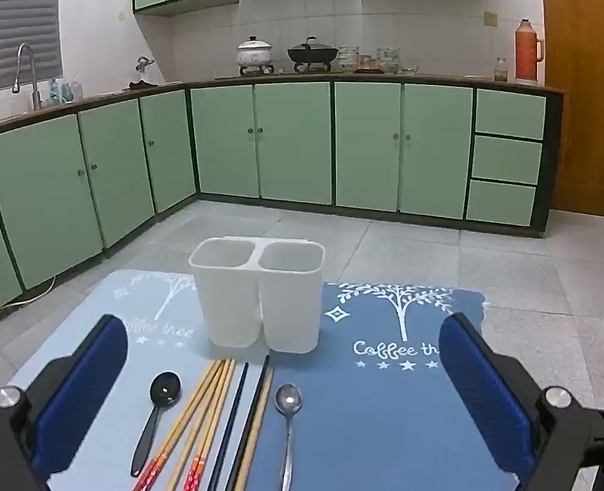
> From where this photo was taken, how far away is point (310,32), in m?
2.22 m
> Report the depth value at point (300,166). Give it in m.
2.11 m
> How far do you reckon point (310,32) is from point (528,392), in m?
2.59 m
> Tell me the distance from the camera to point (245,150). Give it in m.
2.20 m
> depth of point (528,392)
Give it in m.
0.08 m
> Checking: how far is point (547,294) from my camera right now, in m?
1.34 m
> What's the length of the vector from point (148,351) to point (547,294), in m?
1.52 m
